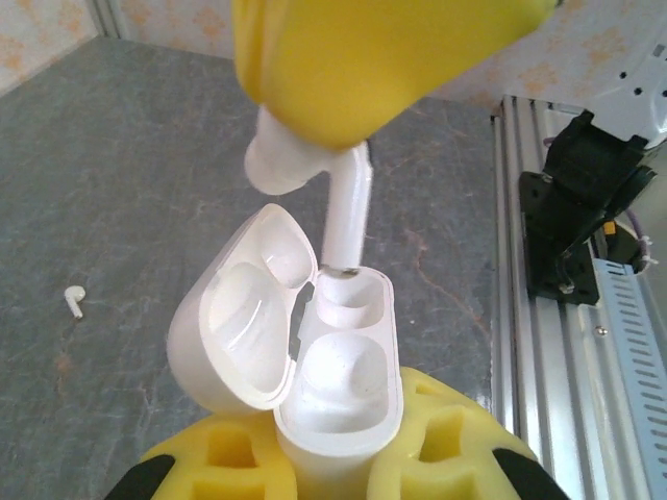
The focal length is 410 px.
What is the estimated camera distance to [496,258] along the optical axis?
17.69 inches

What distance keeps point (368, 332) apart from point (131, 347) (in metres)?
0.332

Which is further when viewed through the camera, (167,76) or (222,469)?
(167,76)

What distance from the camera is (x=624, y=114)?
34.0cm

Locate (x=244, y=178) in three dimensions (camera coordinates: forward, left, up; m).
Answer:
(0.507, 0.104, 0.090)

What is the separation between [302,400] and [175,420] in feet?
0.965

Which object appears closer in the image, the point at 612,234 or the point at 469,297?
the point at 469,297

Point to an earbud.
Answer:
[344, 198]

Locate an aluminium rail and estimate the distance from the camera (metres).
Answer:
[532,344], 0.385 metres

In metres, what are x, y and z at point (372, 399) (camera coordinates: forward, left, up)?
(0.071, -0.008, -0.026)

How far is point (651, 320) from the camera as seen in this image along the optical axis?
0.411 meters

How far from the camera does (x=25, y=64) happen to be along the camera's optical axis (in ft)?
2.063

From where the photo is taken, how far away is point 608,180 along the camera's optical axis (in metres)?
0.362

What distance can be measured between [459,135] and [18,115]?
2.042ft

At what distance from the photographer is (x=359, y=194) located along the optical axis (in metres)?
0.067

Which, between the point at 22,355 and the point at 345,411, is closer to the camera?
the point at 345,411

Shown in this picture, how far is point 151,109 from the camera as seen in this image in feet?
1.939

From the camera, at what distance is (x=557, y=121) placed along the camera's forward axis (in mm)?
638

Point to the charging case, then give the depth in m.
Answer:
[344,365], 0.078 m

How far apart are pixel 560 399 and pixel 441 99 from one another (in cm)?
48.8
